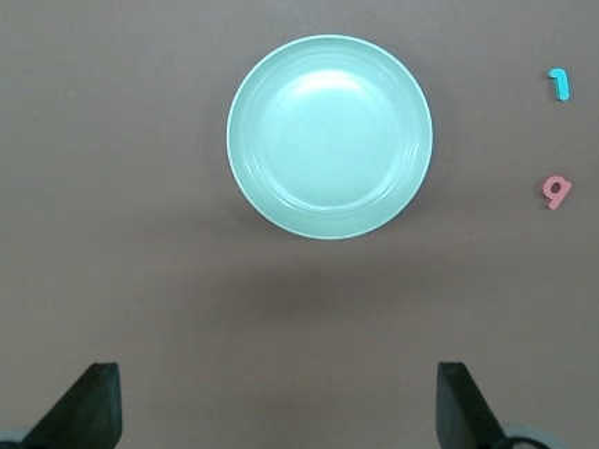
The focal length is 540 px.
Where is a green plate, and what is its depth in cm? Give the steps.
Pixel: (329, 137)
Endpoints: (226, 137), (432, 137)
Apparent size = 432 - 226 = 206 px
True size: about 19.8 cm
Depth = focal length * true size / apparent size = 540 * 19.8 / 206 = 51.9 cm
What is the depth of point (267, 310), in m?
0.57
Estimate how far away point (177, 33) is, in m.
0.53
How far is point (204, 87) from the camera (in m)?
0.53
